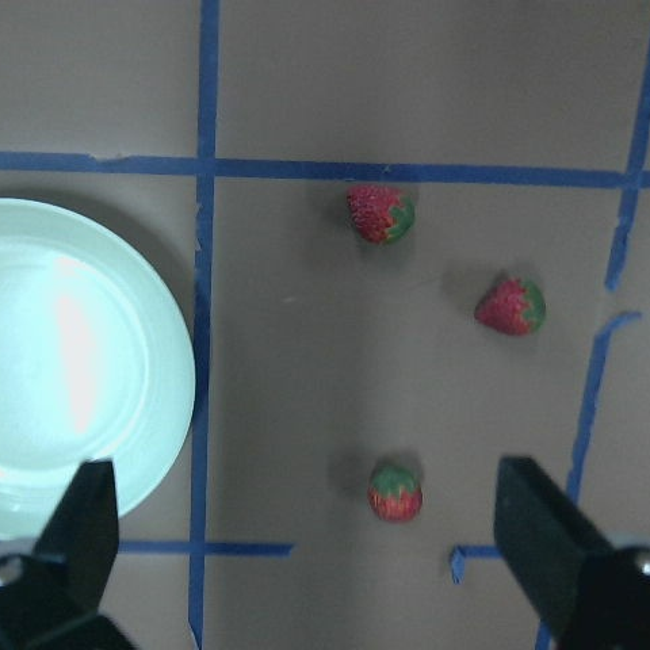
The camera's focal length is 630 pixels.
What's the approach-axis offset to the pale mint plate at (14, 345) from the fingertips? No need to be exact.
approximately 20 centimeters

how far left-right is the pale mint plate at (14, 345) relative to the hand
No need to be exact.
left by 16 centimeters

